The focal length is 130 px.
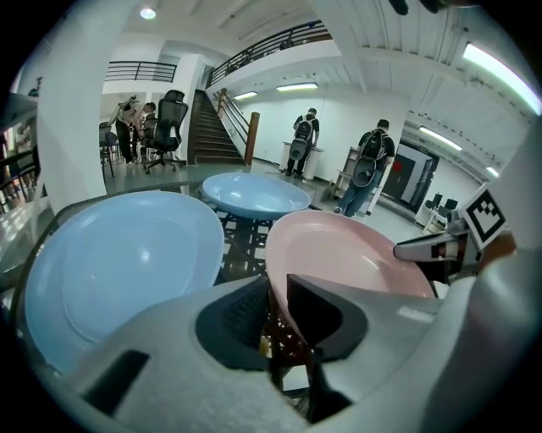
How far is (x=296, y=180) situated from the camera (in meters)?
2.565

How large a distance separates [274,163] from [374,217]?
3258mm

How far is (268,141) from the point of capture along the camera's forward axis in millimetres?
3958

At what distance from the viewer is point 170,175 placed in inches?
55.28

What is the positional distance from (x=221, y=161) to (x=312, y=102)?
110.58 inches

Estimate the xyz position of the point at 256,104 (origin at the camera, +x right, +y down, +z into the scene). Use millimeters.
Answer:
(-696, -4024, 3811)

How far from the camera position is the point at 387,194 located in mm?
5436

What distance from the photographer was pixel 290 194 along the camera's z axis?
358 mm

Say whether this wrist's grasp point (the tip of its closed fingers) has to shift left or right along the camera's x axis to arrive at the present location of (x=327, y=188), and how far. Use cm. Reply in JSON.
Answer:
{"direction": "right", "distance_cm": 111.6}

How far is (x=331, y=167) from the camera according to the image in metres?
2.899

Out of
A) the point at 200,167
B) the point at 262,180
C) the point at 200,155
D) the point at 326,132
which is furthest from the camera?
the point at 326,132

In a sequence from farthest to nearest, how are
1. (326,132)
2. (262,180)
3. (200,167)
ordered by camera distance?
(326,132) → (200,167) → (262,180)

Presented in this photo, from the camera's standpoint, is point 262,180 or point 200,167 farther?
point 200,167

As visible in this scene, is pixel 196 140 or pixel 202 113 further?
pixel 202 113

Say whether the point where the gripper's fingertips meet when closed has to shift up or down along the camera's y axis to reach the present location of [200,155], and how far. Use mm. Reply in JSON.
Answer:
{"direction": "up", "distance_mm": 1271}

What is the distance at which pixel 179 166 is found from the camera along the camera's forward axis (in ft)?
6.064

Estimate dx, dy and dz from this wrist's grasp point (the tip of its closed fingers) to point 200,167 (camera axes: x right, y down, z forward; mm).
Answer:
(-1288, -845, 1828)

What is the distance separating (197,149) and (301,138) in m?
2.151

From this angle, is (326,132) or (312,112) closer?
(312,112)

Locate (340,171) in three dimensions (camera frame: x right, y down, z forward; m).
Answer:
(1.374, -0.909, 2.471)

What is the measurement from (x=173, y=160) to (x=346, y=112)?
3.689 meters

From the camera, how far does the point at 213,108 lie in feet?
11.227

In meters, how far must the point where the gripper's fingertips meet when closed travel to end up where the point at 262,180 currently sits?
0.317

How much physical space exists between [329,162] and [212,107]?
4.283 meters

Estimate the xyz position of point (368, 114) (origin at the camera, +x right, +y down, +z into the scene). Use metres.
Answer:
(2.035, -2.170, 1.977)

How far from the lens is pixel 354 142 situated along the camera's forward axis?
2385 millimetres

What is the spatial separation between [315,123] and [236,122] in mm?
2330
